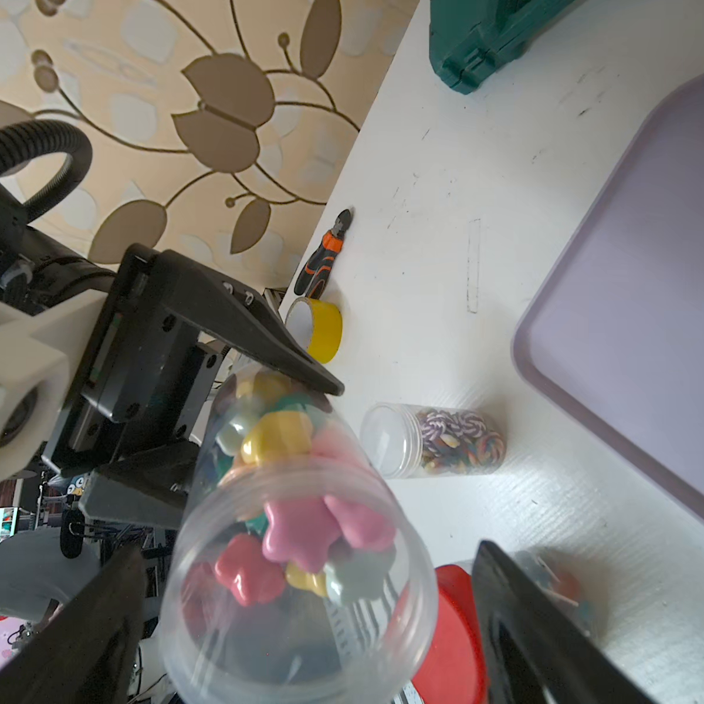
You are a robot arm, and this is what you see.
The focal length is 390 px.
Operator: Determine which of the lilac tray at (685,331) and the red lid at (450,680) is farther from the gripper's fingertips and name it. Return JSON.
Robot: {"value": "lilac tray"}
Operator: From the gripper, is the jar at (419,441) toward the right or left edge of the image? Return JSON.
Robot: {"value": "right"}
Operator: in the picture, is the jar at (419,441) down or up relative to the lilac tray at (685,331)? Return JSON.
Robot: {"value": "down"}
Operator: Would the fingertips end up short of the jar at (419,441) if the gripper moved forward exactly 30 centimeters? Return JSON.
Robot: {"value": false}
